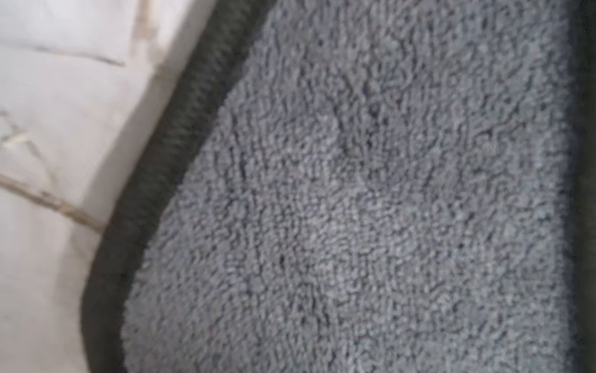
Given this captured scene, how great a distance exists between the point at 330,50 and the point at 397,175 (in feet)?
0.078

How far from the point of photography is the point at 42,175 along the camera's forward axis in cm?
7.3

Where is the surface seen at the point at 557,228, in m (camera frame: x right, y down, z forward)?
(0.048, 0.007, 0.088)

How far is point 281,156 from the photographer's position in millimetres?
77

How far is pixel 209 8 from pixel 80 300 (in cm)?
5.4

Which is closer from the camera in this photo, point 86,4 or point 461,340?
point 86,4

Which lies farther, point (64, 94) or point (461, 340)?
point (461, 340)

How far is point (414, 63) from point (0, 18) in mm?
65

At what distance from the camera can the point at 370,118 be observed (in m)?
0.077

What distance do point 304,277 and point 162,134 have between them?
1.40 inches

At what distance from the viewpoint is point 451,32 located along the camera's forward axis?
0.245 ft

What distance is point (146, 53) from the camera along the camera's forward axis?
0.231 feet

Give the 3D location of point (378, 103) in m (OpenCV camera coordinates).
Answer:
(0.013, -0.013, 0.077)

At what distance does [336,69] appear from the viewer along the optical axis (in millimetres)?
75

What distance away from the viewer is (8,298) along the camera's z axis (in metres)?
0.078

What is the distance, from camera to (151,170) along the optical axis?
75mm

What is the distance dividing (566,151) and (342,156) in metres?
0.040

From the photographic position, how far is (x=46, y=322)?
0.080 m

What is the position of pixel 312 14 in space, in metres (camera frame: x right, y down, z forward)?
(0.002, -0.025, 0.072)

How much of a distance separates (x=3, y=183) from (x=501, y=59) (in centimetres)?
8.6
